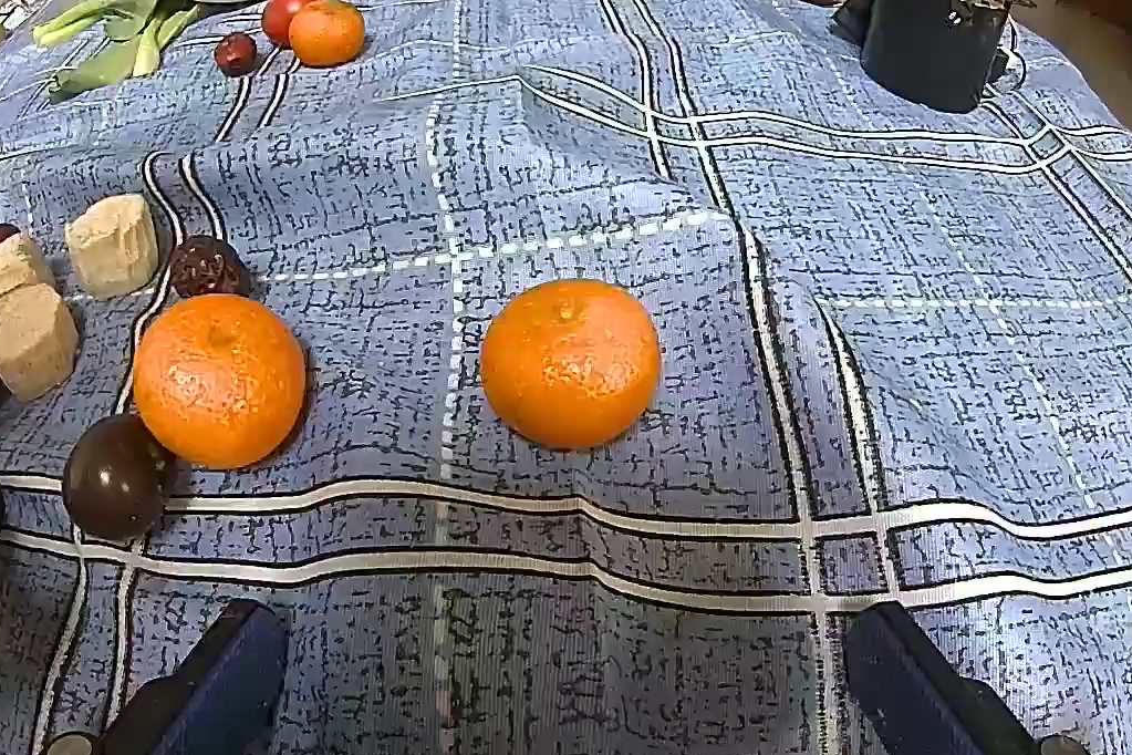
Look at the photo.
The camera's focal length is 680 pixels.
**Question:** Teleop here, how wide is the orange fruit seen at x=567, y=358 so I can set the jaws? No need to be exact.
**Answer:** 3 centimeters

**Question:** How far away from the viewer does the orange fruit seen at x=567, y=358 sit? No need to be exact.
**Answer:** 12 centimeters

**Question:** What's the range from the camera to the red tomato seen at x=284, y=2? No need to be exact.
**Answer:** 24 centimeters

